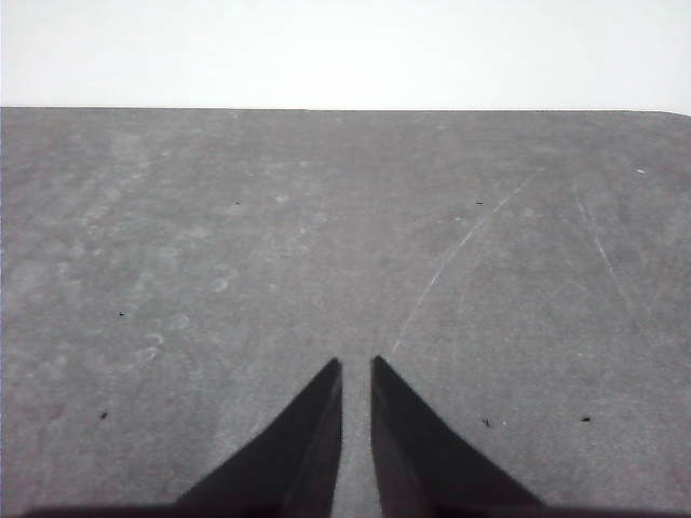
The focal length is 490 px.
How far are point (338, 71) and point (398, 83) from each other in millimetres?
82

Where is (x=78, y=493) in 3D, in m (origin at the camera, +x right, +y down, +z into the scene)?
(-0.121, 0.104, 0.214)

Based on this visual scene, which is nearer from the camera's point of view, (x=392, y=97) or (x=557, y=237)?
(x=557, y=237)

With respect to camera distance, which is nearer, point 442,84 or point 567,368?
point 567,368

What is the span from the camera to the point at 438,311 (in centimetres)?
32.5

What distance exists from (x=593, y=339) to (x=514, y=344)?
0.051 metres

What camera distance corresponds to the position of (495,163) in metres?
0.538

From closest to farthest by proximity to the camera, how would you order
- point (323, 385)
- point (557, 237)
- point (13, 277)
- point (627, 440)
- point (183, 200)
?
point (323, 385), point (627, 440), point (13, 277), point (557, 237), point (183, 200)

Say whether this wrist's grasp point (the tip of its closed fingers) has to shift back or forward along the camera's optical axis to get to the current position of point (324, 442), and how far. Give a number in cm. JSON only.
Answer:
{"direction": "back", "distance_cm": 3.1}

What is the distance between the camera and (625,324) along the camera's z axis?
31.9 centimetres

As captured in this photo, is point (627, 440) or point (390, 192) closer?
point (627, 440)

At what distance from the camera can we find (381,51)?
62.9 centimetres

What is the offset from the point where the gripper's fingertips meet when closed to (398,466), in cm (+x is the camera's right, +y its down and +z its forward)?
(0.7, 0.7, -3.9)

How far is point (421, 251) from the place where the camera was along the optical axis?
38.5 cm

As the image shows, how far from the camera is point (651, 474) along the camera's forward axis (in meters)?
0.229

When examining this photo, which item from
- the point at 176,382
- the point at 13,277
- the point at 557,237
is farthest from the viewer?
the point at 557,237

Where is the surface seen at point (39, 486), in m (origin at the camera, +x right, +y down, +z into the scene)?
(-0.140, 0.102, 0.216)

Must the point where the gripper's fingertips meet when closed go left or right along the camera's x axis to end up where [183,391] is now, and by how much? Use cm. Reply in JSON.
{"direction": "left", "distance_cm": 9.4}

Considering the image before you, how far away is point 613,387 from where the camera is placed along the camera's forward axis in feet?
0.895

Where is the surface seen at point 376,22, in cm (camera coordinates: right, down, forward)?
(2.8, -29.4, 60.9)

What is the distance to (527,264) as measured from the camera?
374 mm

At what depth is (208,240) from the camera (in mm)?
394

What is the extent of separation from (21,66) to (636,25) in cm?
78.9

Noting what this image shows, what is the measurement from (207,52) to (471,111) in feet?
1.187

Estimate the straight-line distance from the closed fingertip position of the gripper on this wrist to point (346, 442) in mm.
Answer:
132

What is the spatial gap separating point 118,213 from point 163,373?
0.695 feet

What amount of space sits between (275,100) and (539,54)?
351mm
